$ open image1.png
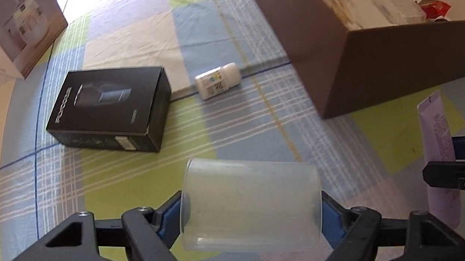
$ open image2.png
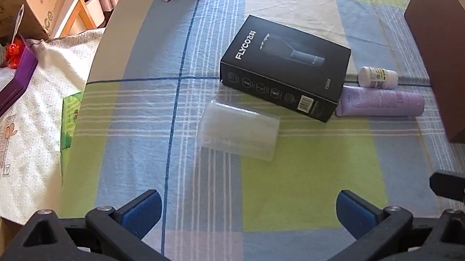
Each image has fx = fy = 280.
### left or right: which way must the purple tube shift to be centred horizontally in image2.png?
left

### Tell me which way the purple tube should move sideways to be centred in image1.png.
left

